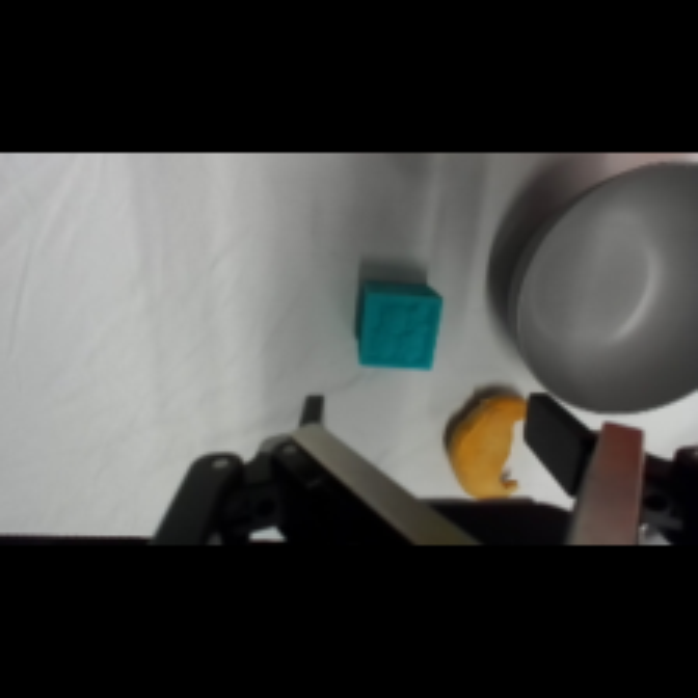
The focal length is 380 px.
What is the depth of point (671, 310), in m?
0.314
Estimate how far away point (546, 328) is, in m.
0.332
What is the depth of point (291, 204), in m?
0.295
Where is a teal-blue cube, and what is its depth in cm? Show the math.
Pixel: (397, 322)
Opposite edges: (358, 323), (439, 328)
Apparent span = sqrt((439 - 358)**2 + (328 - 323)**2) = 81 px
Physical span ~ 6.0 cm
Depth = focal length * physical span / apparent span = 380 * 6.0 / 81 = 28.1 cm
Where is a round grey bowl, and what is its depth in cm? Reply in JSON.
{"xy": [606, 300], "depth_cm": 32.4}
